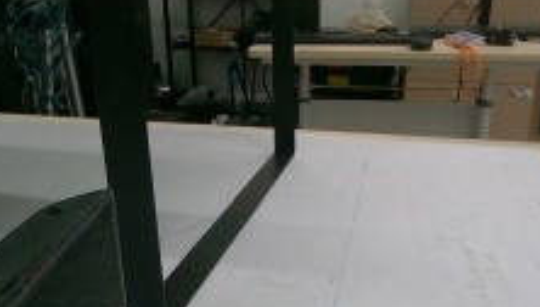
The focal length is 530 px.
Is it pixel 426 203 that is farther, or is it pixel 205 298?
pixel 426 203

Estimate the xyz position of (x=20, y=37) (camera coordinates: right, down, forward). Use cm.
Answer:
(-99.5, -46.1, 221.2)

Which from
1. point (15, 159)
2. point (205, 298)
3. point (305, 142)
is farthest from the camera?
point (305, 142)

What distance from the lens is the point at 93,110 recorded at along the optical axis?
2.549 m

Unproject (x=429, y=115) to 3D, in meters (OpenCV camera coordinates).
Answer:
(0.478, -0.112, 1.560)

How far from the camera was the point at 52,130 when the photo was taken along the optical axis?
1.462 ft

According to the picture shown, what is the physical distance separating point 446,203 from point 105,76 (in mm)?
202

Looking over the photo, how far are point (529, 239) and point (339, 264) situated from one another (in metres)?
0.097

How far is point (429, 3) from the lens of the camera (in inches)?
81.13

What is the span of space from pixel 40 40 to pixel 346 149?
7.063 feet

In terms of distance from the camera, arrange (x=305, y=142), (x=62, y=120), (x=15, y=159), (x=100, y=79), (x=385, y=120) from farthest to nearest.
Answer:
(x=385, y=120) > (x=62, y=120) > (x=305, y=142) > (x=15, y=159) > (x=100, y=79)

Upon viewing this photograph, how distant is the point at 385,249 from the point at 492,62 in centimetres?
111.1

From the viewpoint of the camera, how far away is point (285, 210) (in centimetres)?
28.4

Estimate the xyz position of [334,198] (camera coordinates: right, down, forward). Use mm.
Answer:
(37, 26, 298)

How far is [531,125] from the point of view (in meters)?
2.273

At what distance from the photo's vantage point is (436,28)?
5.318 feet

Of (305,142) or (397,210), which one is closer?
(397,210)

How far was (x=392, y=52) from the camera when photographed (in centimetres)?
125.5

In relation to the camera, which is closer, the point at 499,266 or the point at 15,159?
the point at 499,266

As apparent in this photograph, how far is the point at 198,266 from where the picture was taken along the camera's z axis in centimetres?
22.4

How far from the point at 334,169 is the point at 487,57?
101.1 centimetres

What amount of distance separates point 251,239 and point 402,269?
0.236 ft

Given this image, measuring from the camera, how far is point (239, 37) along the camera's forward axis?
300.1 centimetres
